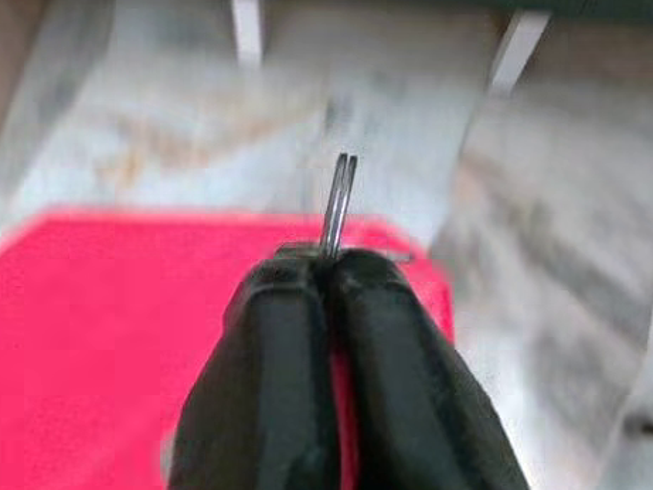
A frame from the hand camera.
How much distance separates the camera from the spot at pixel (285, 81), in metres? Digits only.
0.907
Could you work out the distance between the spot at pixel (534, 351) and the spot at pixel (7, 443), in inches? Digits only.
25.7
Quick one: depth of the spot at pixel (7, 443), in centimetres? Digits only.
25.2
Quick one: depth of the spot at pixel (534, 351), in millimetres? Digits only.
752
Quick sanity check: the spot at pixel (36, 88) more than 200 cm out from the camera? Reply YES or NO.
NO
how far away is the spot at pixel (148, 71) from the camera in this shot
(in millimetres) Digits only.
904
